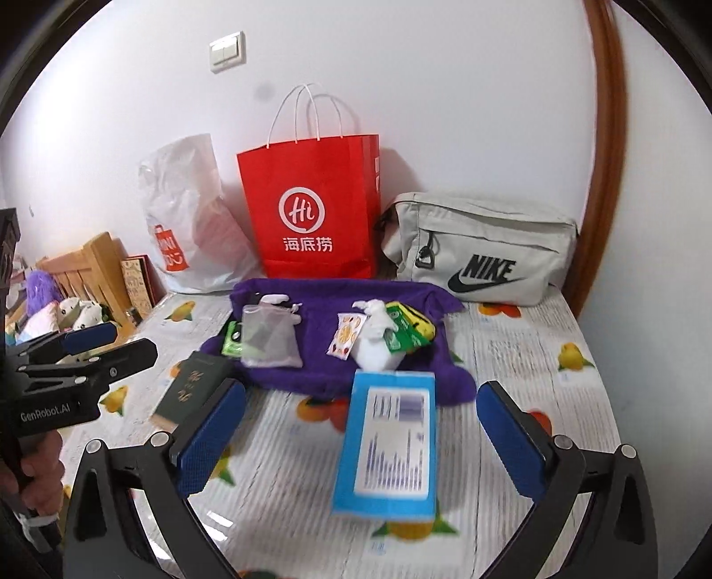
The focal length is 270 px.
In the depth comparison of the spot at (482,343) and the spot at (415,466), the closer one is the spot at (415,466).
The distance from the camera to the spot at (582,373) comes out to 12.5 inches.
The spot at (196,194) appears at a camera distance of 15.4 inches.
The actual distance between the spot at (320,519) and the spot at (482,343) is close to 13.1 inches.
The spot at (518,327) appears at a camera distance of 16.4 inches.
From the viewpoint of this photo, the spot at (320,519) is 8.3 inches away.
